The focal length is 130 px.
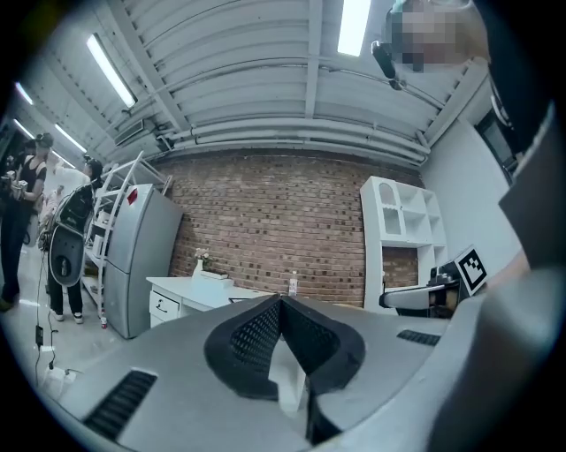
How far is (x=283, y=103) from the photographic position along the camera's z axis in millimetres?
1404

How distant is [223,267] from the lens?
1.292 meters

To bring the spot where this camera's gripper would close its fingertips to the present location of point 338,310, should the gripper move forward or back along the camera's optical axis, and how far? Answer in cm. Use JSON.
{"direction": "back", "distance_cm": 3.7}

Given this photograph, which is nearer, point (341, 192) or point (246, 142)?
point (341, 192)

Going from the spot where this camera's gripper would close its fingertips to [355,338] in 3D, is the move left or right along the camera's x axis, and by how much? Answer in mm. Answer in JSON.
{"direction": "right", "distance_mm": 23}

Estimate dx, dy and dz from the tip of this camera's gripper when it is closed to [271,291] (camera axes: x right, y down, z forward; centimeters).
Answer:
(-12.0, 59.0, 108.7)

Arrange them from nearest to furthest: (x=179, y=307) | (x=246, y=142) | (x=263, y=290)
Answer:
(x=179, y=307) → (x=263, y=290) → (x=246, y=142)

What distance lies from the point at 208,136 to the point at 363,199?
2.213 meters

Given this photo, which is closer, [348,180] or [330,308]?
[330,308]

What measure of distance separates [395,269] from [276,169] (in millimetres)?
1860

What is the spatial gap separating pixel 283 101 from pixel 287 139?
0.551 meters

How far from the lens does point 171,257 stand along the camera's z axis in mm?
1272

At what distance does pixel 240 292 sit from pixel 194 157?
218.7 centimetres

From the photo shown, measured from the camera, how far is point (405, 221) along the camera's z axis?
3.834 feet

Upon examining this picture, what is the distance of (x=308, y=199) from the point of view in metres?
1.469

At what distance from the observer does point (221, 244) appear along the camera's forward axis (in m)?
1.366

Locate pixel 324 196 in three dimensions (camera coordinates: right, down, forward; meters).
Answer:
(0.474, -0.328, 1.472)

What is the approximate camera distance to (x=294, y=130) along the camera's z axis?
1.456 meters

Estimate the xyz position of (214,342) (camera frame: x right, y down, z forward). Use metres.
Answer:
(-0.029, 0.050, 0.042)

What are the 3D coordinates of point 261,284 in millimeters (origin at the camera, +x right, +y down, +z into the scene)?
(-208, 583, 1222)

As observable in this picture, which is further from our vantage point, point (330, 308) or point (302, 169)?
point (302, 169)

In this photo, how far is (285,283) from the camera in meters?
1.215

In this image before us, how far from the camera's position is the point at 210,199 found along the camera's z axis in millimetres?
1552

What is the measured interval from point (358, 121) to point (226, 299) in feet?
8.387

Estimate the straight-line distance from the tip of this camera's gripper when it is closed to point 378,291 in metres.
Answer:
1.193

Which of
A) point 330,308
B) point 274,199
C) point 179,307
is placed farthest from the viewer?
point 274,199

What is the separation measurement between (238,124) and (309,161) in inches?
40.30
